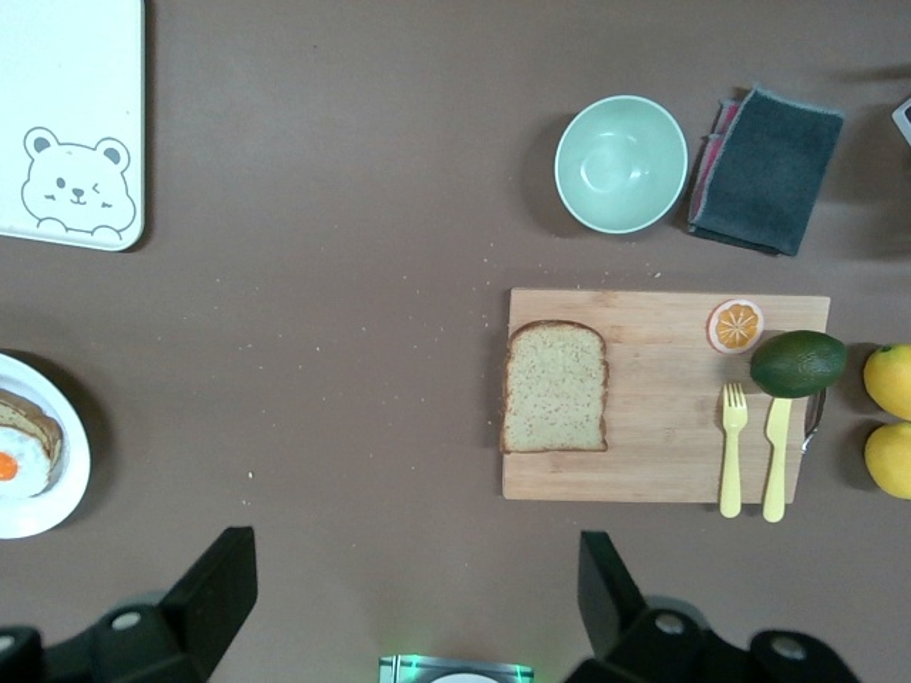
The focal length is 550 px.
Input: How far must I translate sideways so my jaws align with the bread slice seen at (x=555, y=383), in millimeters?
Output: Right: 117 millimeters
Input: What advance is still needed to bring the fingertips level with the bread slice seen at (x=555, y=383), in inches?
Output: About 16.5 inches
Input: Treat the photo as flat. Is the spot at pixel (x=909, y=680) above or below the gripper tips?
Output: Below
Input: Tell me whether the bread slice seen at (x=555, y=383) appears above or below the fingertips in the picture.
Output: Above
